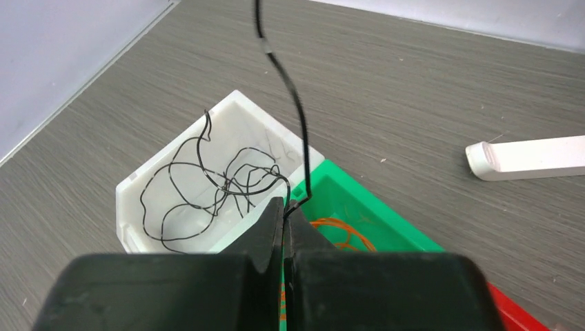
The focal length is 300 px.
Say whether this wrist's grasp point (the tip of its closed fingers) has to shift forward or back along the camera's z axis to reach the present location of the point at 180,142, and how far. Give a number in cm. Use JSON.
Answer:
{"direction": "forward", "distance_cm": 11.9}

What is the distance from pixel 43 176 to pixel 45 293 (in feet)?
0.546

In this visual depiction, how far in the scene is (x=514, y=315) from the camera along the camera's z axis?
6.21 inches

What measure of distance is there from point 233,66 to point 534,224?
0.388 metres

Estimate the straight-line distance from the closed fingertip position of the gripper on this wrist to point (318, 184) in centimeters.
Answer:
7.6

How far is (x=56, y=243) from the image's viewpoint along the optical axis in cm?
34.2

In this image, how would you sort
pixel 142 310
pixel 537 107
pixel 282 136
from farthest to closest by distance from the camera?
pixel 537 107 → pixel 282 136 → pixel 142 310

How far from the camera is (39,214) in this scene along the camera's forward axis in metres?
0.368

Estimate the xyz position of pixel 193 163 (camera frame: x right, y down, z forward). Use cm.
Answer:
(-8.9, -0.6, 28.0)

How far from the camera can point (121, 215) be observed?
268mm

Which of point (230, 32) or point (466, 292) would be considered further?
point (230, 32)

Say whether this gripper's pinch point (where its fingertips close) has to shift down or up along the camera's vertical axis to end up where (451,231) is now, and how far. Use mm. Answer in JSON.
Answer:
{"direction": "down", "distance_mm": 36}

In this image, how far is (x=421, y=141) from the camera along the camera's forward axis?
30.6 centimetres

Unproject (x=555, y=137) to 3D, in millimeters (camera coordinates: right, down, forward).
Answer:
(252, -30, 279)

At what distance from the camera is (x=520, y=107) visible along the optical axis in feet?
0.988

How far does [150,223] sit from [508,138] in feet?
1.167

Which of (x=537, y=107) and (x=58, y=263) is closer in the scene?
(x=537, y=107)

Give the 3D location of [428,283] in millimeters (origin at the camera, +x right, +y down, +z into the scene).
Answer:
(15, 12, 32)

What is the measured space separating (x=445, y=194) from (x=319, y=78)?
205 millimetres

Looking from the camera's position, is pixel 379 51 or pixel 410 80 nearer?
pixel 410 80

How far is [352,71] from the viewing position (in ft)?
1.223

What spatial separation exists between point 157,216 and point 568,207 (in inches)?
14.32

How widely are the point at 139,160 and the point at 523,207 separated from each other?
413mm

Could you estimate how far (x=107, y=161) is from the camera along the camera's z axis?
38.8 centimetres

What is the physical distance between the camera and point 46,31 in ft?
1.590

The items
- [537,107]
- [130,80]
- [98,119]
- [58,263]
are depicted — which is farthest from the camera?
[130,80]

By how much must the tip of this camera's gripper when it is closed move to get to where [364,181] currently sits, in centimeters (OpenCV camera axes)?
(7.9, -0.6, 14.9)
